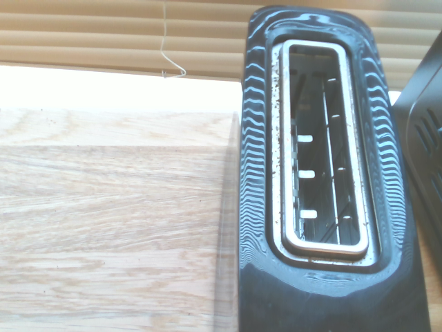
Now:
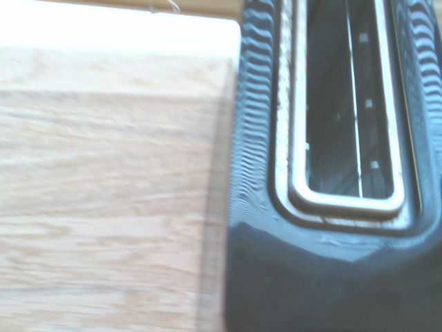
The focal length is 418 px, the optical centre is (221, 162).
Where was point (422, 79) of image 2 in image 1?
[379, 146]
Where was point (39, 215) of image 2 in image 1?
[76, 251]
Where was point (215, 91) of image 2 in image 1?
[220, 141]
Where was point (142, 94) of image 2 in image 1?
[158, 145]
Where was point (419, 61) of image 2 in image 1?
[377, 132]
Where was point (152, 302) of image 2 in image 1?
[173, 323]
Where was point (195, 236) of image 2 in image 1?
[207, 266]
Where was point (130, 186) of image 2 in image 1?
[151, 224]
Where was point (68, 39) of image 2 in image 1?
[94, 99]
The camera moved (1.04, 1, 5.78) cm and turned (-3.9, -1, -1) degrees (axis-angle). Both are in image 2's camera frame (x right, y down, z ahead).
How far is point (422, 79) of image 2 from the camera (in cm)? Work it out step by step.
Same point in image 1: (379, 146)
Lens distortion: small
Corrected for the turn = (379, 146) rotated by (3.9, 1, 1) degrees = (389, 120)
Parallax in y = 120 - 79 = 41 px
Pixels from centre = 120 - 162 = -42 px
Depth = (focal length * move down - pixels from centre * move ahead) / parallax = (418 * 1 - (-42) * 5.78) / 41 = (418 - (-242.76)) / 41 = 660.76 / 41 = 16.1 cm
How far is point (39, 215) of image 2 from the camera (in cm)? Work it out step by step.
Same point in image 1: (76, 251)
Lens distortion: small
Corrected for the turn = (76, 251) rotated by (3.9, 1, 1) degrees = (85, 219)
Parallax in x = 85 - 39 = 46 px
Pixels from centre = 85 - 221 = -136 px
Depth = (focal length * move right - pixels from centre * move ahead) / parallax = (418 * 1.04 - (-136) * 5.78) / 46 = (434.72 - (-786.08)) / 46 = 1220.8 / 46 = 26.5 cm
